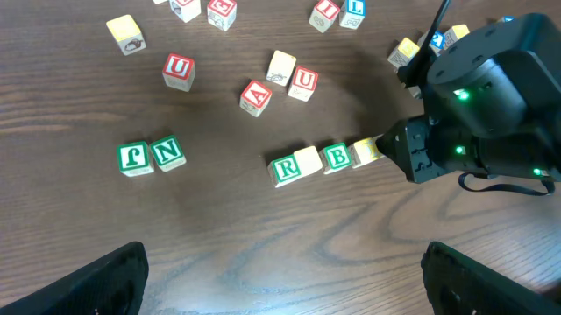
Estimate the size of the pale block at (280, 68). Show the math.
Real size ≈ 4.1 cm
Edge pixels: (275, 82), (286, 53)
Size in the image = sqrt((286 - 275)^2 + (82 - 53)^2) = 31 px
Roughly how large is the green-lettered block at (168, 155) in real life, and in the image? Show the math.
Real size ≈ 3.6 cm
Edge pixels: (161, 139), (174, 167)
Size in the image = sqrt((174 - 161)^2 + (167 - 139)^2) = 31 px
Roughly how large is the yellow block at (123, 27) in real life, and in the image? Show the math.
Real size ≈ 3.0 cm
Edge pixels: (111, 32), (135, 23)
Size in the image = sqrt((135 - 111)^2 + (32 - 23)^2) = 26 px
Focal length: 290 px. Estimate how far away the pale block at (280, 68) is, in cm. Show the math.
Depth = focal length * real size / size in the image = 290 * 4.1 / 31 = 38.4 cm
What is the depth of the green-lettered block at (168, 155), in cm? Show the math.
Depth = focal length * real size / size in the image = 290 * 3.6 / 31 = 33.7 cm
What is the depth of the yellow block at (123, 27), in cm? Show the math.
Depth = focal length * real size / size in the image = 290 * 3.0 / 26 = 33.5 cm
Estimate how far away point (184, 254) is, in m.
0.32
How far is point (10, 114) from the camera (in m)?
0.32
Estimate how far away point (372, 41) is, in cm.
45.7
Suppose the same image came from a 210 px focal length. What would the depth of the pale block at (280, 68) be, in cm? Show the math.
Depth = focal length * real size / size in the image = 210 * 4.1 / 31 = 27.8 cm
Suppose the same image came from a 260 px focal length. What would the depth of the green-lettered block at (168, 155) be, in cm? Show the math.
Depth = focal length * real size / size in the image = 260 * 3.6 / 31 = 30.2 cm
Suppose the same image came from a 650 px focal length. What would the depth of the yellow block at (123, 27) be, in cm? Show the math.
Depth = focal length * real size / size in the image = 650 * 3.0 / 26 = 75.0 cm
